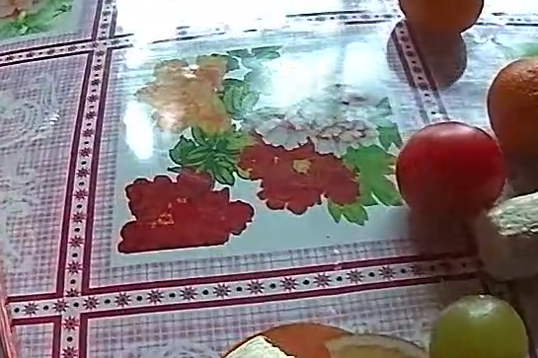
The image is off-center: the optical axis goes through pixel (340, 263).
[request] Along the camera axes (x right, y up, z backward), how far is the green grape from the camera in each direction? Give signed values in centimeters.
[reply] 4.0, -2.3, -14.2
